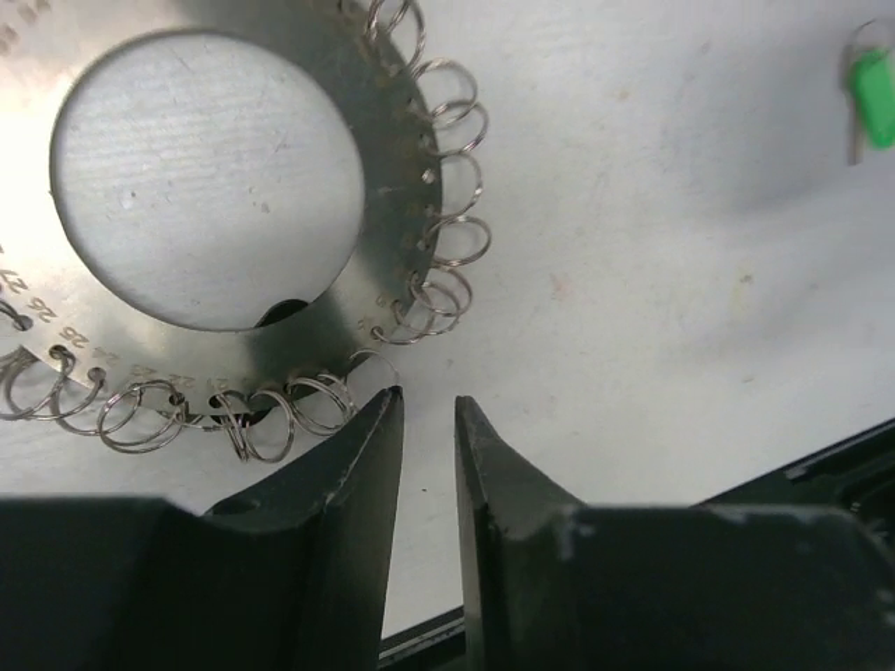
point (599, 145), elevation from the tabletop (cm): 0.0
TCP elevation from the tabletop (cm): 5.1
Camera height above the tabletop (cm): 18.5
